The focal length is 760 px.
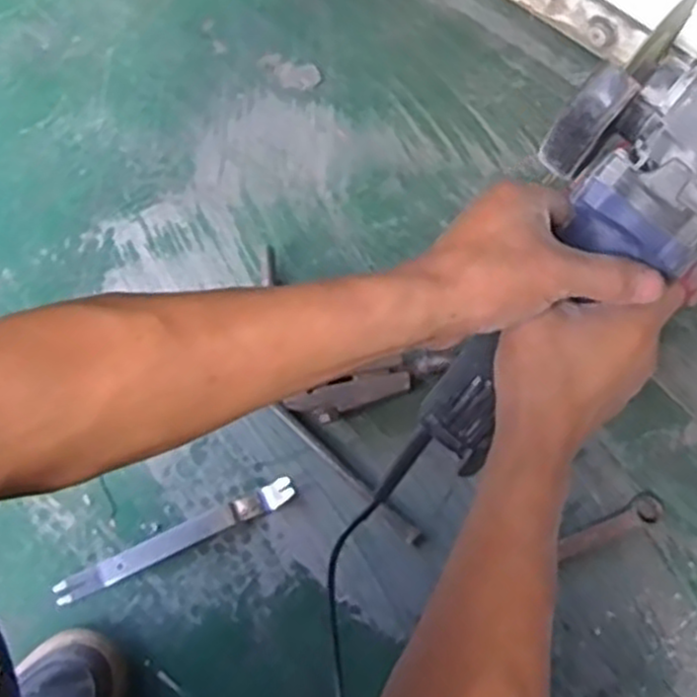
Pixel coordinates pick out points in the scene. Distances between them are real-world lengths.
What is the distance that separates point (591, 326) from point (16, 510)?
0.591m

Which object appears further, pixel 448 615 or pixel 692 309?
pixel 692 309

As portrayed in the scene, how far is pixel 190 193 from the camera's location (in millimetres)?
871

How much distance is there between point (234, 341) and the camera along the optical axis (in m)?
0.357

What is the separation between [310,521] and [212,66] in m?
0.561

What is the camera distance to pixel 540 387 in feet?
1.310

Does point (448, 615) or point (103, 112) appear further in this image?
point (103, 112)

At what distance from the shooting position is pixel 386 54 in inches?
37.44

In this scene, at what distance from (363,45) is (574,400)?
27.32 inches

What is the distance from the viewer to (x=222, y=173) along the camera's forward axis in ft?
2.895

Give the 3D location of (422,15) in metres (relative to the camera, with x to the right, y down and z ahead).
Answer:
(0.094, -0.424, 0.971)

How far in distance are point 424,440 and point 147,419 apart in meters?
0.230

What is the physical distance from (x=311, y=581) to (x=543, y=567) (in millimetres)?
376

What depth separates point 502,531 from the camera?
0.391m

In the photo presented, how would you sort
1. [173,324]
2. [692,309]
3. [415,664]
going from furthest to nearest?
[692,309] > [415,664] > [173,324]

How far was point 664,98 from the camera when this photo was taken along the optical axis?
382mm

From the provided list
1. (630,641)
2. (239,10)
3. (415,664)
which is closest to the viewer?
(415,664)

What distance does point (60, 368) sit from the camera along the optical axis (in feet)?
1.056

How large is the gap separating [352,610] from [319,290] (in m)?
0.436

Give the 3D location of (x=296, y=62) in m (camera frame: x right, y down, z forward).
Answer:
(-0.064, -0.353, 0.941)

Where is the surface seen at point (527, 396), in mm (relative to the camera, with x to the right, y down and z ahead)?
(95, 25, 402)

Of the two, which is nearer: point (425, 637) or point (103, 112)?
point (425, 637)

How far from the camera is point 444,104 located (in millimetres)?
914
